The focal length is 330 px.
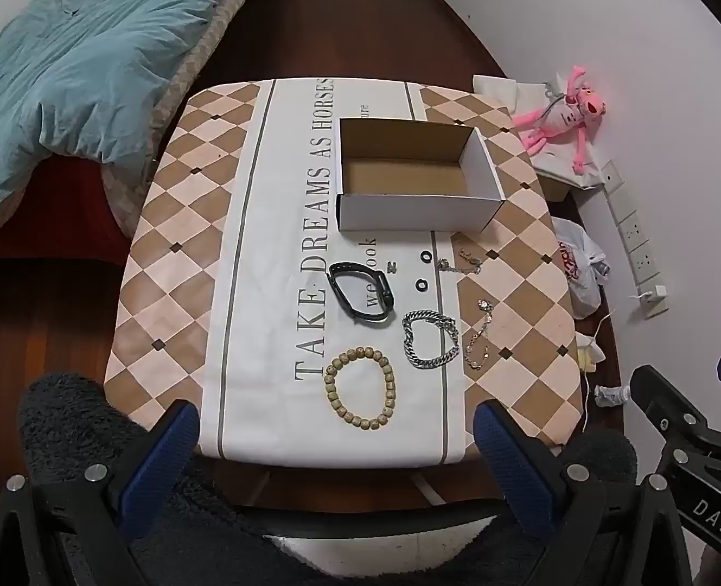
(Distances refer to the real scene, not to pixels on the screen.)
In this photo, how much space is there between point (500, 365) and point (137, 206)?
0.60 meters

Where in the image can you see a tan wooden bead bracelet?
[361,387]

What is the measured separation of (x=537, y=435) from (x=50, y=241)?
99.1 cm

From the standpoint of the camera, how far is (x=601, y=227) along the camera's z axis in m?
0.80

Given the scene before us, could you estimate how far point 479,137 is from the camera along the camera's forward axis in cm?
36.4

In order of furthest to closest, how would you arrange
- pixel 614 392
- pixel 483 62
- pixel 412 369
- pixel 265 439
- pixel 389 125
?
pixel 483 62, pixel 614 392, pixel 389 125, pixel 412 369, pixel 265 439

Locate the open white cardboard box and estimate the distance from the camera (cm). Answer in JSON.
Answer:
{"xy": [416, 174], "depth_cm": 42.0}

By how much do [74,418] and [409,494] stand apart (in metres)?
0.68

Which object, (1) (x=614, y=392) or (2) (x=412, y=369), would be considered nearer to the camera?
(2) (x=412, y=369)

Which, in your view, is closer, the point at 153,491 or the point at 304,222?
the point at 153,491

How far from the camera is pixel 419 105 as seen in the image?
479mm

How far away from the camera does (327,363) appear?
1.075 ft

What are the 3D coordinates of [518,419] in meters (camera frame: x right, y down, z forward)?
(0.177, 0.136, 0.320)

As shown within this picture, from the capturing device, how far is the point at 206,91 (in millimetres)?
470

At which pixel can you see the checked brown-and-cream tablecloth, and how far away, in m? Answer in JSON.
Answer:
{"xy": [169, 283], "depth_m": 0.342}

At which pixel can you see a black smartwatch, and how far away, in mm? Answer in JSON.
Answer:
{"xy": [360, 291], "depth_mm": 358}

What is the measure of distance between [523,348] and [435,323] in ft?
0.37

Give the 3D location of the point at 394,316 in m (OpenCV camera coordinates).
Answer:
(0.036, 0.025, 0.350)

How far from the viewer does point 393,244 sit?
38.1 centimetres

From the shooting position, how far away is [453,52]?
4.363 ft

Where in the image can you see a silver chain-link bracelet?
(429, 338)

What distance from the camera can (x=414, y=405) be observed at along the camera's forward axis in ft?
1.05
